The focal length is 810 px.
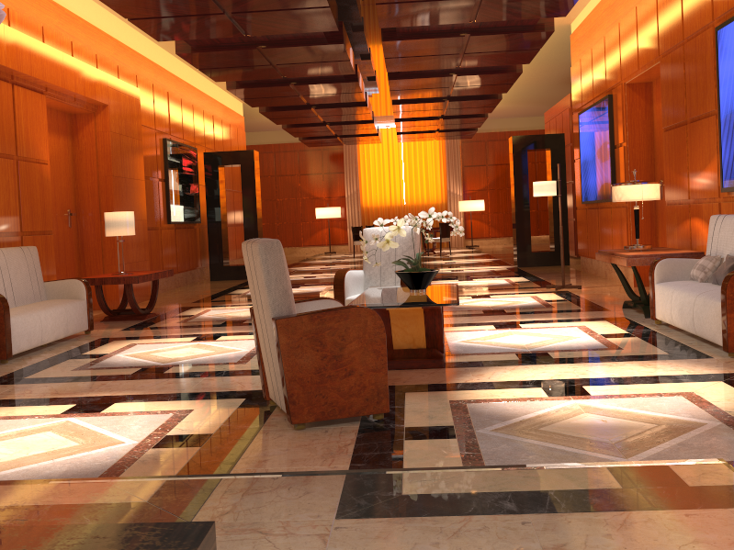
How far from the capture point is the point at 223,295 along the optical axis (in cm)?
1241

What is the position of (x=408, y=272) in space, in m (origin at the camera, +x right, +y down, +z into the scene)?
(0.29, -0.02, 5.82)

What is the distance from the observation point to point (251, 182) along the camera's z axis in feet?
51.2

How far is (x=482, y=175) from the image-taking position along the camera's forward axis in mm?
26811

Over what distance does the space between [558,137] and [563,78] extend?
457 cm

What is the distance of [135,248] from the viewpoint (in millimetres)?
11656

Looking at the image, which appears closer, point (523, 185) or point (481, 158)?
point (523, 185)

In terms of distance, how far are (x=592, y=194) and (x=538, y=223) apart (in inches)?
581

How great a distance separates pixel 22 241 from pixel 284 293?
18.2 feet

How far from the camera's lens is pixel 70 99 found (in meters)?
9.91

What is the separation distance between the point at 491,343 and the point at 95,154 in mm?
6650

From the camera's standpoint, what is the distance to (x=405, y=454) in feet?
11.8

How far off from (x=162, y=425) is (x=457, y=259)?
15471 millimetres

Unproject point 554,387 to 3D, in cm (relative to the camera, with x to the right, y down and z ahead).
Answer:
(110, 66, 480)

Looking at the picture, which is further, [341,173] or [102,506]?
[341,173]

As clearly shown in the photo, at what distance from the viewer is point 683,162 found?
827 centimetres

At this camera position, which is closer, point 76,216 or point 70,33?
point 70,33

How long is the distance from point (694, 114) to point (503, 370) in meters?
4.04

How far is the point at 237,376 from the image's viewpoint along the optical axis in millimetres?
5633

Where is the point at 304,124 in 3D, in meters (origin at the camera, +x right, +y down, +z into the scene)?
(-1.46, -3.53, 18.92)

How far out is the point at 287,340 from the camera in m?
4.02

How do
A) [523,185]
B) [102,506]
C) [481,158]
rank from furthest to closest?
[481,158] → [523,185] → [102,506]

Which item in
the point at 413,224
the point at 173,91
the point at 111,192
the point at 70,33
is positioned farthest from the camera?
the point at 173,91
